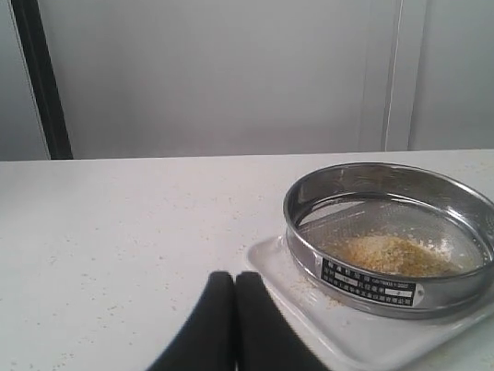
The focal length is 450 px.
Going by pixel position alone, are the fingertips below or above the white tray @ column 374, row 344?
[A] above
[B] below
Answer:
A
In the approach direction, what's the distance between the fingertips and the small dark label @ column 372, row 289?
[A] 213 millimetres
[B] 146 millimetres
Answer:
A
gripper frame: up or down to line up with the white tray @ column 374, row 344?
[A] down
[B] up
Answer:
A
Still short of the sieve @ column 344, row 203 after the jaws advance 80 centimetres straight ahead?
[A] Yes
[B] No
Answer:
B
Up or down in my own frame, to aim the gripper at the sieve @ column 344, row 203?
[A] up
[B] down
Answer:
B
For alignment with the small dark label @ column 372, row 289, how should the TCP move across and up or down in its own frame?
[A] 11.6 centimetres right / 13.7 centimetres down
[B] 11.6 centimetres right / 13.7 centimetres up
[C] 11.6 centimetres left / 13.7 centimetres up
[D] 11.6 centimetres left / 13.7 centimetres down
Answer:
A
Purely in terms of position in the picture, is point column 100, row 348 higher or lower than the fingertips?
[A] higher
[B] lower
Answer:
B
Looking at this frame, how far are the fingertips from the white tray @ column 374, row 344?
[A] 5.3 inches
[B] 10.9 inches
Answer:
B
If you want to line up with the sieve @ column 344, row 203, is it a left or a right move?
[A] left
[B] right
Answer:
B
